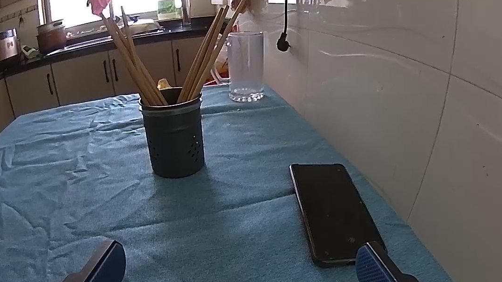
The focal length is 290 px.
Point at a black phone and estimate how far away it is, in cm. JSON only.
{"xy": [338, 222], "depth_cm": 27.7}
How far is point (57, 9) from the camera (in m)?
1.66
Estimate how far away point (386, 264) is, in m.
0.09
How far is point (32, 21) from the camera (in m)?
1.55
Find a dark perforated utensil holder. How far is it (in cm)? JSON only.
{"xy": [174, 127], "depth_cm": 33.6}
